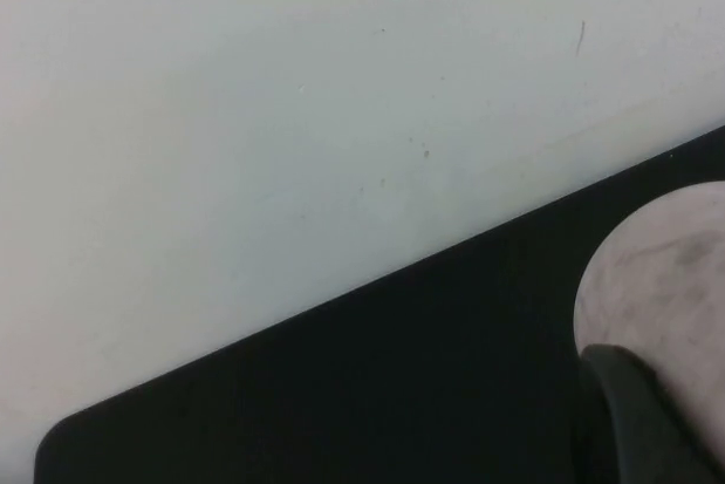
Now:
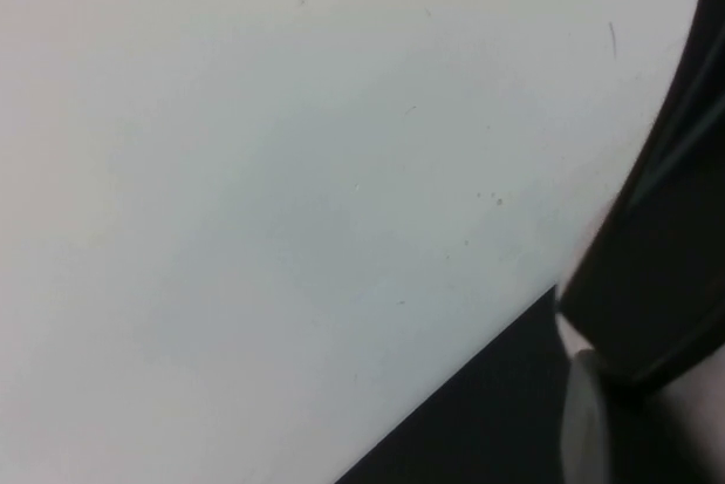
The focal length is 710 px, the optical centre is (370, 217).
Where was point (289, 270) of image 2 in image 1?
[230, 136]
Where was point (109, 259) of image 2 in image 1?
[52, 53]
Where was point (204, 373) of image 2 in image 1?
[108, 206]
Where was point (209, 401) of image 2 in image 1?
[102, 236]
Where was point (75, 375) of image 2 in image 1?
out of view
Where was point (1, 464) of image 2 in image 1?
out of view
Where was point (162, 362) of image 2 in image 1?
[68, 180]
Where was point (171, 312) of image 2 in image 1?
[97, 132]
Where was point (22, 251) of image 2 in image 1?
out of view
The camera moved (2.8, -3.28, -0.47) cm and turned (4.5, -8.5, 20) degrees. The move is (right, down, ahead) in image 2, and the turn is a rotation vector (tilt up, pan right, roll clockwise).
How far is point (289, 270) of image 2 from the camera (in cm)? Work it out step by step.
Same point in image 1: (230, 136)
Lens distortion: small
With the camera's turn undone = (230, 136) rotated by (-4.5, 8.5, -20) degrees = (326, 226)
Disparity in y = 226 - 270 = -44 px
Pixels from centre = 226 - 217 = 9 px
Depth = (focal length × move down - pixels from centre × move ahead) / disparity = (710 × (-3.28) - 9 × (-0.47)) / (-44) = (-2328.8 - (-4.23)) / (-44) = -2324.57 / (-44) = 52.8 cm
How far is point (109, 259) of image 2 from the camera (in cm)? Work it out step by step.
Same point in image 1: (52, 53)
Lens distortion: small
With the camera's turn undone = (52, 53) rotated by (-4.5, 8.5, -20) degrees = (147, 210)
Disparity in y = 210 - 259 = -49 px
Pixels from centre = 210 - 217 = -7 px
Depth = (focal length × move down - pixels from centre × move ahead) / disparity = (710 × (-3.28) - (-7) × (-0.47)) / (-49) = (-2328.8 - 3.29) / (-49) = -2332.09 / (-49) = 47.6 cm
